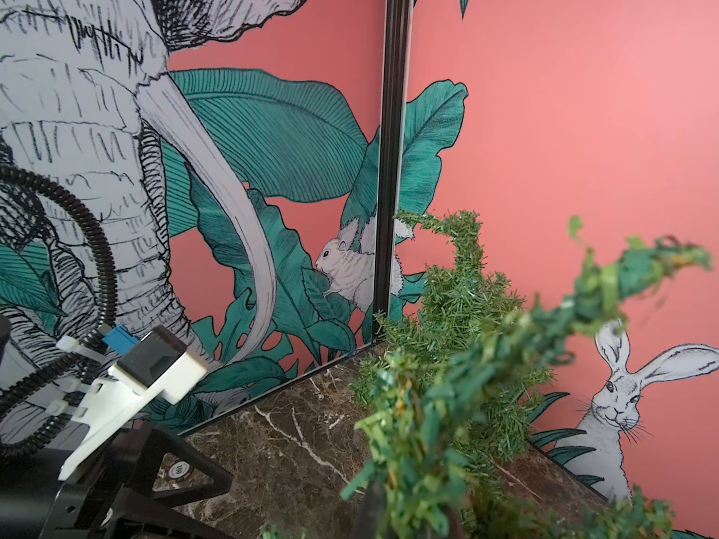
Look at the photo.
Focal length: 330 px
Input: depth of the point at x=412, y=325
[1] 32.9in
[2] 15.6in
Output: 2
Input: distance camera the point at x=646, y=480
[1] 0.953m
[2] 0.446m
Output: 2
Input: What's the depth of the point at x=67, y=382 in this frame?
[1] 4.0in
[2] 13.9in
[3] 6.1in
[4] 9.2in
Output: 4
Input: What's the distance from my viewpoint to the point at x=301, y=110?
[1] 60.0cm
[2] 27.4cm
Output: 1
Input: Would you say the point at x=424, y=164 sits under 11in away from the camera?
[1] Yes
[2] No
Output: 2
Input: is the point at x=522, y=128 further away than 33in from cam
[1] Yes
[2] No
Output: 2
